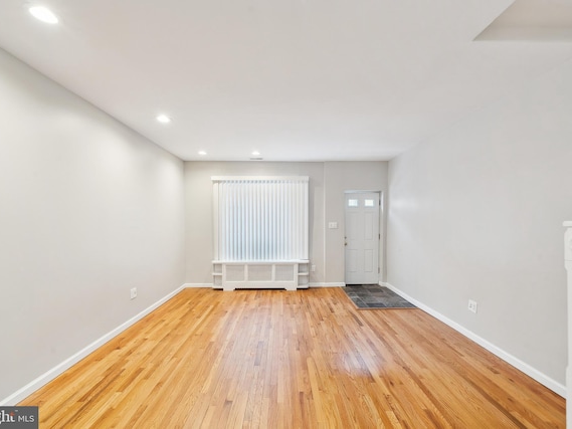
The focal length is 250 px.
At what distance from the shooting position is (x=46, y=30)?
160cm

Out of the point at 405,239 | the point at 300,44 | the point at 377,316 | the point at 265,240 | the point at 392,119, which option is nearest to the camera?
the point at 300,44

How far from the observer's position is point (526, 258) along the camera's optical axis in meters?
2.15

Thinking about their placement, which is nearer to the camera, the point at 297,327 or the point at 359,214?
the point at 297,327

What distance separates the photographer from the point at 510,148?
2313mm

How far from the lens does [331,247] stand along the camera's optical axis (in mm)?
5087

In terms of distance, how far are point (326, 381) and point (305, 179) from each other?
365 centimetres

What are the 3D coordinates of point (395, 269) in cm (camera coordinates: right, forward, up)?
(212, 469, -107)

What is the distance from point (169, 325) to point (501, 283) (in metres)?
3.84

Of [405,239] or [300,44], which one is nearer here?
[300,44]

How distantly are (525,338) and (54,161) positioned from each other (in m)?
4.46

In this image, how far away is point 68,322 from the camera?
230cm

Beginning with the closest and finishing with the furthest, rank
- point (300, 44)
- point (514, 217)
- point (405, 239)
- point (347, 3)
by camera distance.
point (347, 3)
point (300, 44)
point (514, 217)
point (405, 239)

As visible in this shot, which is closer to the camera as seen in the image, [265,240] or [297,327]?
[297,327]

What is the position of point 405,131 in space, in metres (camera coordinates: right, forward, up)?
(1.65, 3.35, 1.15)

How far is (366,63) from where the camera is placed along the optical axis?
73.9 inches

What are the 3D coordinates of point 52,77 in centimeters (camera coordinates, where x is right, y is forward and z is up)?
(-199, 214, 117)

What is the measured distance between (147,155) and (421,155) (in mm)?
4183

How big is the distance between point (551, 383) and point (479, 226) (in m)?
1.43

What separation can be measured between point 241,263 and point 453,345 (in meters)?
3.58

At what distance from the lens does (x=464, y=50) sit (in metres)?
1.74

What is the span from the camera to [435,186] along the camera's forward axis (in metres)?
3.42

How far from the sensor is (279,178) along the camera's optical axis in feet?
16.5
